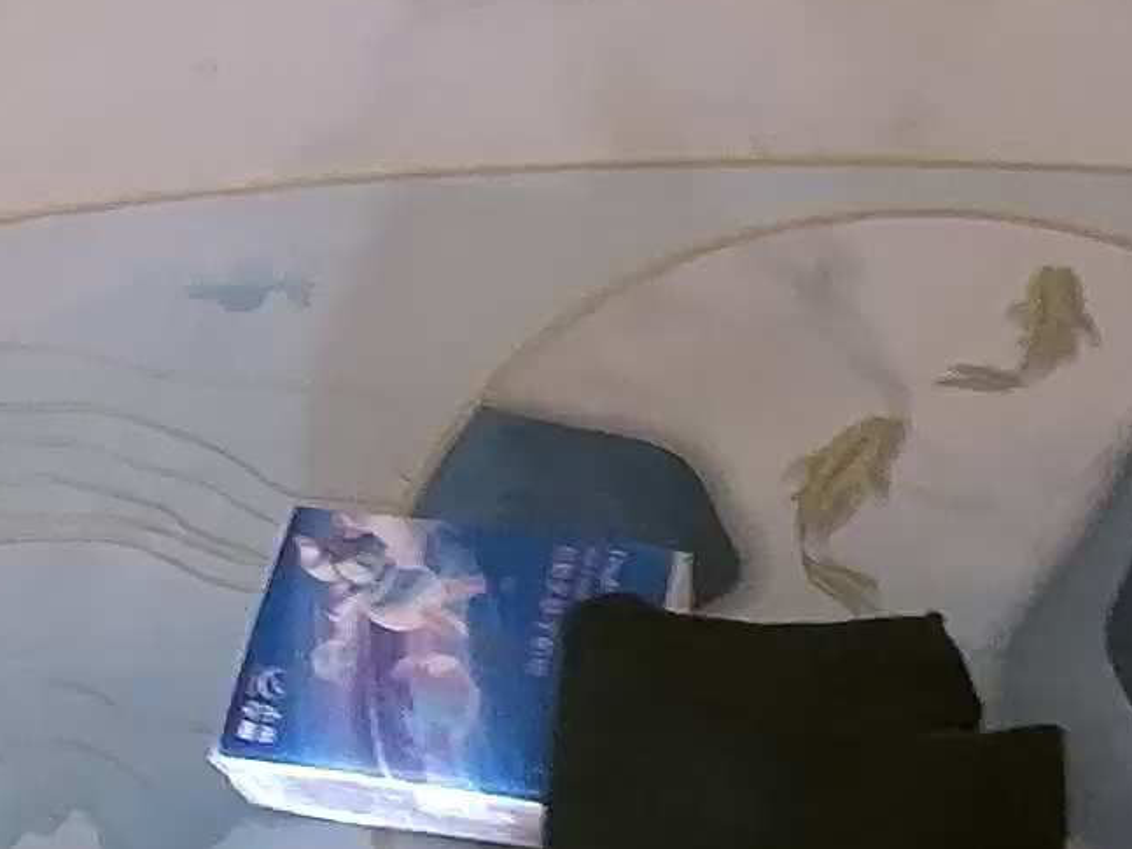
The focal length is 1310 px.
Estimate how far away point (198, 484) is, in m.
0.27
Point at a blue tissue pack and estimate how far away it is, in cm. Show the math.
Position in the image: (394, 697)
Endpoints: (429, 833), (471, 529)
Span in pixels = √((471 - 429)² + (833 - 529)²) = 307 px
Real span ≈ 5.4 cm
Depth = focal length × real span / span in pixels = 1310 × 5.4 / 307 = 23.0 cm
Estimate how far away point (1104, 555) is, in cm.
26.5
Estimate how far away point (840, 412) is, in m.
0.28
